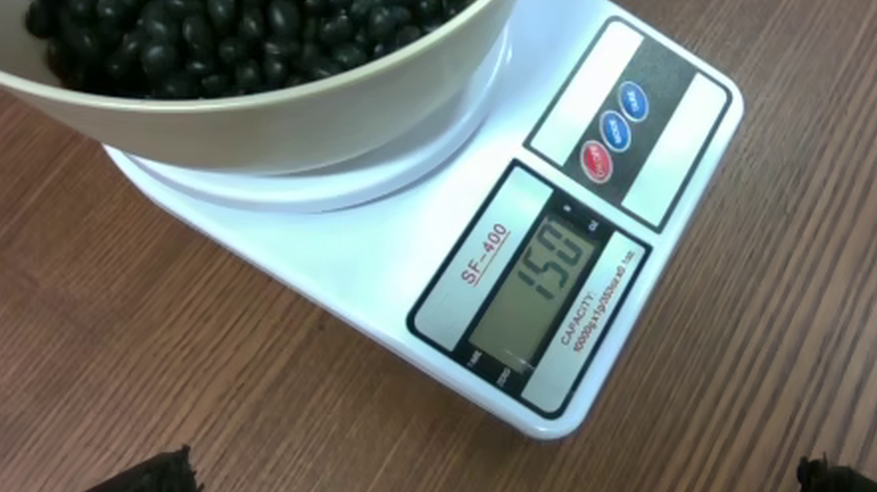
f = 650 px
**Question:** Is the display at column 508, row 332 more than 3 centimeters in width?
**Answer:** no

**Question:** Looking at this photo, what's the depth of the scale?
**Answer:** Roughly 21 centimeters from the viewpoint.

**Question:** Before I go further, how long is the display at column 508, row 332?
**Answer:** Approximately 5 centimeters.

**Question:** how far away is the display at column 508, row 332 from the camera in this shot
**Answer:** Approximately 20 centimeters.

